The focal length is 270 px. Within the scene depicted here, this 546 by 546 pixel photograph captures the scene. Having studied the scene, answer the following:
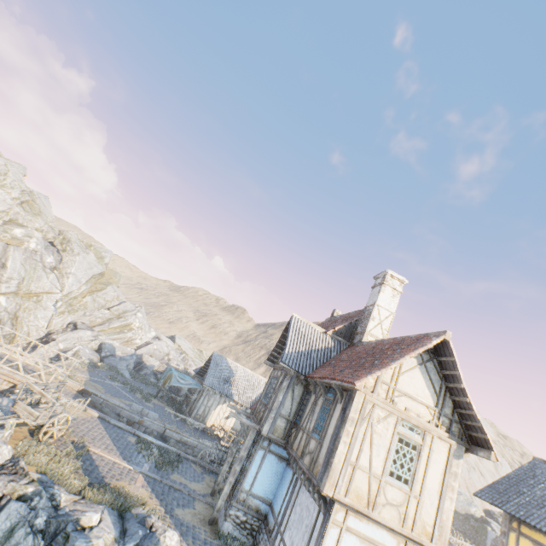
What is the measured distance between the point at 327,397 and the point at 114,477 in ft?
30.6

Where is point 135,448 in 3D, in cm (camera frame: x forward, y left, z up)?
(1459, 736, -937)

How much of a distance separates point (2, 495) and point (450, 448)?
43.8 ft

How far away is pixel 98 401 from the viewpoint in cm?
1909

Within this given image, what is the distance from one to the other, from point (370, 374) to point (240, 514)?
8.75 metres

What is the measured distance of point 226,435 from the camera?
77.1ft

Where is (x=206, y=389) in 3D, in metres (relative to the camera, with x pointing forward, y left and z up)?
(25.75, 6.24, -10.98)

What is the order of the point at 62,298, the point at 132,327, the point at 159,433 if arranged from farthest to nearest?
the point at 132,327
the point at 62,298
the point at 159,433

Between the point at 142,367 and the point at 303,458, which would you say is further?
the point at 142,367

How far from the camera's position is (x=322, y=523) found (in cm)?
790

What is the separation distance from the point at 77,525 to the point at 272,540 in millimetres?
6569

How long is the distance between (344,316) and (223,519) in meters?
13.1

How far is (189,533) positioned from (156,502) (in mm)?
1858

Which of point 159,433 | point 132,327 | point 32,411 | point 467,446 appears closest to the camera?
point 467,446

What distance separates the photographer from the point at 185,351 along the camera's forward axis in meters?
48.6

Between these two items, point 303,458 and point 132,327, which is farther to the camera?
point 132,327

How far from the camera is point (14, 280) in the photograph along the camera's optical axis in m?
29.2

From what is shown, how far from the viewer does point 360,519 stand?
7.98m

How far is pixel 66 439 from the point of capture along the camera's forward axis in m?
11.8

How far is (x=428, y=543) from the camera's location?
7895 millimetres

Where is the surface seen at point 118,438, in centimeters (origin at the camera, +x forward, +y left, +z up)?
(1462, 830, -889)

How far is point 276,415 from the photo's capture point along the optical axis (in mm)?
12367

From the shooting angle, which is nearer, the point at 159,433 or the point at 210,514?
the point at 210,514
